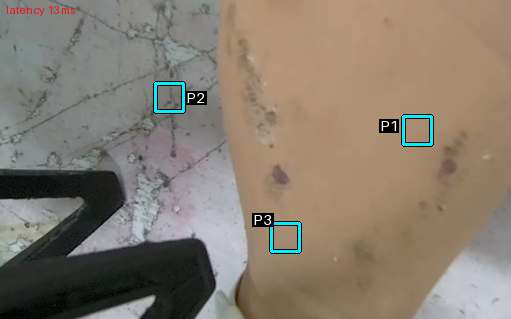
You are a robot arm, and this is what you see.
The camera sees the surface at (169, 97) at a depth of 0.16 m.
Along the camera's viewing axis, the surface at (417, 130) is 0.08 m out.
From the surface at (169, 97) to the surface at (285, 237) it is 0.09 m.
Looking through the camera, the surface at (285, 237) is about 0.09 m away.
